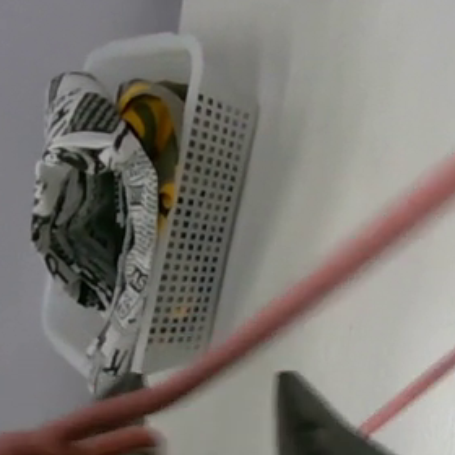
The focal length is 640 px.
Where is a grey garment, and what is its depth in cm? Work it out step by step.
Location: (93, 218)
Edge pixels: (33, 227), (154, 237)
Size in pixels = sqrt((154 - 33)**2 + (237 - 227)**2) = 121 px
Real size ~ 10.3 cm
Distance from the camera = focal length * real size / size in pixels = 640 * 10.3 / 121 = 54.5 cm
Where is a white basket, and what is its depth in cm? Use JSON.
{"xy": [220, 119], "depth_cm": 59.9}
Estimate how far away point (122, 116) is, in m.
0.55
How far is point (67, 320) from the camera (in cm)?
78.1
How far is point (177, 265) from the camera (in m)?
0.60
